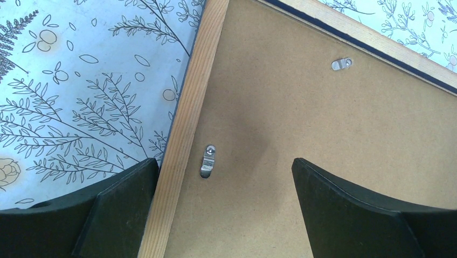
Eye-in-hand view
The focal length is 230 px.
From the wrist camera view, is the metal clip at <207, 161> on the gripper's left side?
yes
